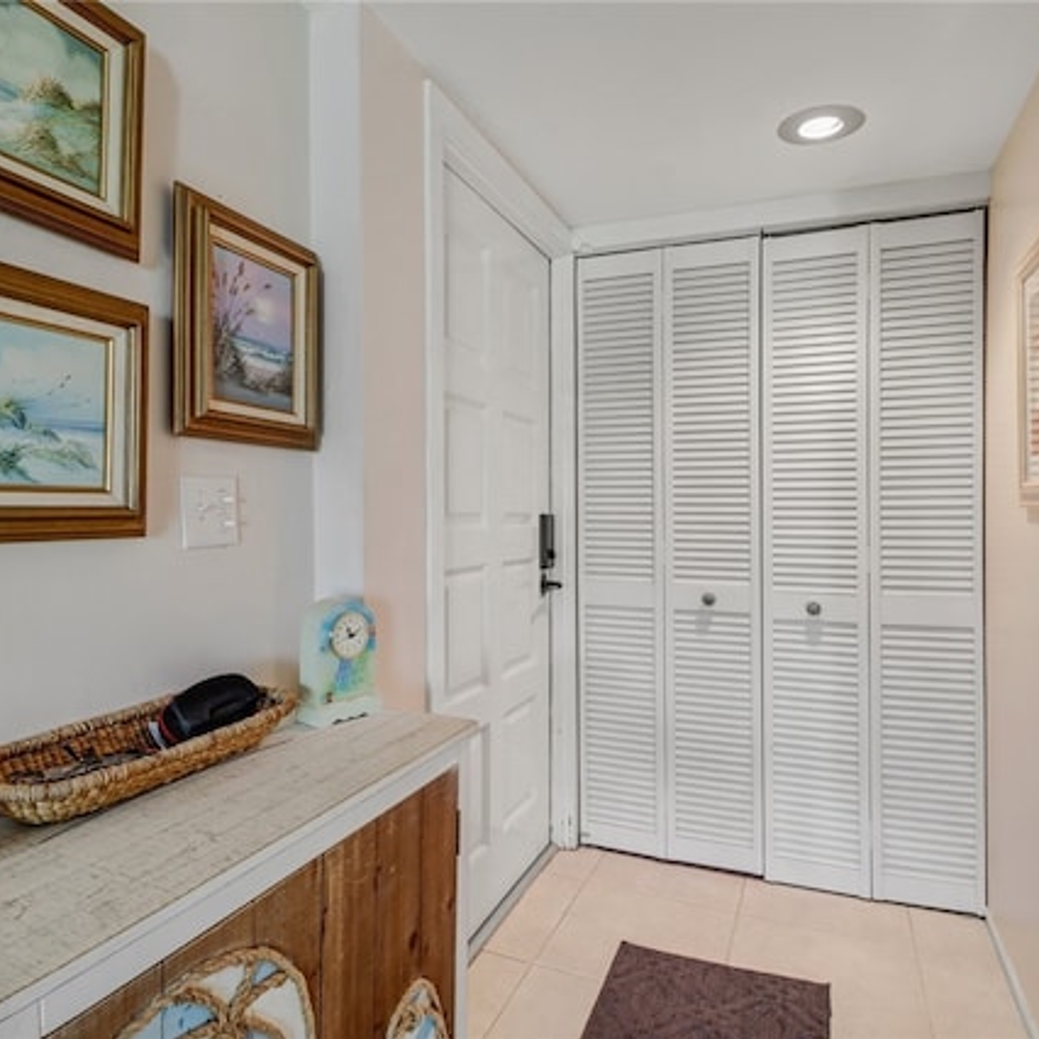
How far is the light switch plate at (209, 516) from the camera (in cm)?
125.2
